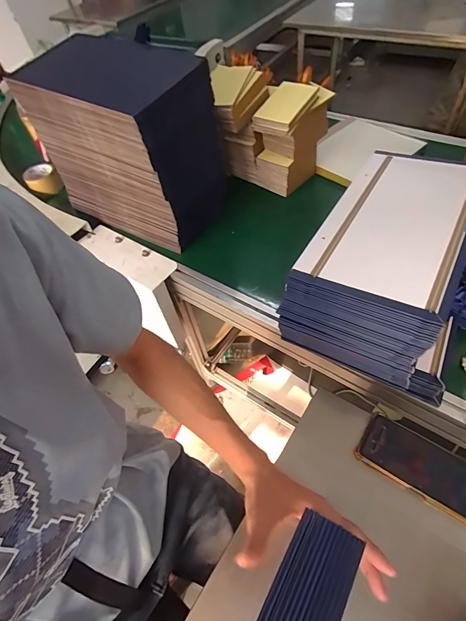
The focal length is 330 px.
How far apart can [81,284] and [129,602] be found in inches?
14.72

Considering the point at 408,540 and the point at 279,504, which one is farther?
the point at 408,540

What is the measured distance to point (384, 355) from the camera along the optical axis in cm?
46.7

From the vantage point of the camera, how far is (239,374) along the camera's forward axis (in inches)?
53.46

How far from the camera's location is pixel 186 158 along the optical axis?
0.721 m

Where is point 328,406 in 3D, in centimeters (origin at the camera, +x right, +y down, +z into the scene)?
(15.7, 15.6, 53.1)

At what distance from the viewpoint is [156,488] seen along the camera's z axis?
488 mm

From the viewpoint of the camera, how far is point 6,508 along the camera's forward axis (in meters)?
0.242

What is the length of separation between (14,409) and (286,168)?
2.672ft

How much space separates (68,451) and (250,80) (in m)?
0.849

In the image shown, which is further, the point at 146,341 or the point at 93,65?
the point at 93,65

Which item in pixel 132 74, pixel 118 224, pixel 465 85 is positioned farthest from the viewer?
pixel 465 85

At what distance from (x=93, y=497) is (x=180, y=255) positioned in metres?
0.591

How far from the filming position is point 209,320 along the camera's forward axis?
4.605 feet

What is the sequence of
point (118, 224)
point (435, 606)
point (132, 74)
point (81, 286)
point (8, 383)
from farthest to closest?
point (118, 224)
point (132, 74)
point (435, 606)
point (81, 286)
point (8, 383)

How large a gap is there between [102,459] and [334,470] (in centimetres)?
34.0

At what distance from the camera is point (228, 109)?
0.768 meters

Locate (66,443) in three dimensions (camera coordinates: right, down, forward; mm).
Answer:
(-141, 113, 284)

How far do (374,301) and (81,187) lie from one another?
79.1 centimetres

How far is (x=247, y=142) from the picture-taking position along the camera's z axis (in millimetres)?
878

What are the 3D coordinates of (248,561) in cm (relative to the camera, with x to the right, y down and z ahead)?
(1.4, 22.9, 29.4)

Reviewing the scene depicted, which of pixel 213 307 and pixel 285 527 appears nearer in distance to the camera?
pixel 285 527

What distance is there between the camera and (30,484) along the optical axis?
0.257 metres
